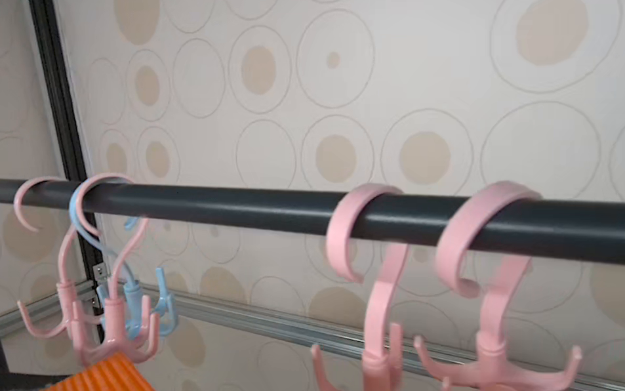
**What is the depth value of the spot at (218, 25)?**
Approximately 0.635 m.

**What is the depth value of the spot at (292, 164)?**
Approximately 0.624 m.

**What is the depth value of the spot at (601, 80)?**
Approximately 0.458 m.

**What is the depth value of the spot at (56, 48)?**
Approximately 0.790 m.

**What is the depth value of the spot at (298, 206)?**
Approximately 0.195 m.

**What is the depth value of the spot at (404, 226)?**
Approximately 0.171 m.

